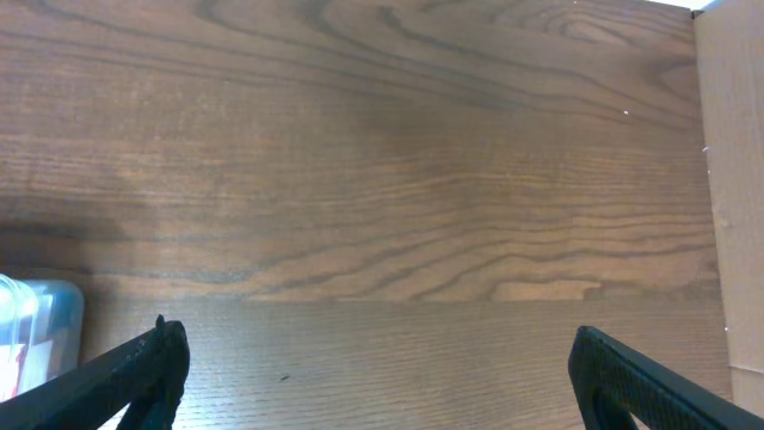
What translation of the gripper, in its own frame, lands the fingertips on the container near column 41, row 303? Go 216 mm to the left, 83 mm down and 125 mm forward.
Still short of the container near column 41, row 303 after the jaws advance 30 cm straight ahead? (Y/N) N
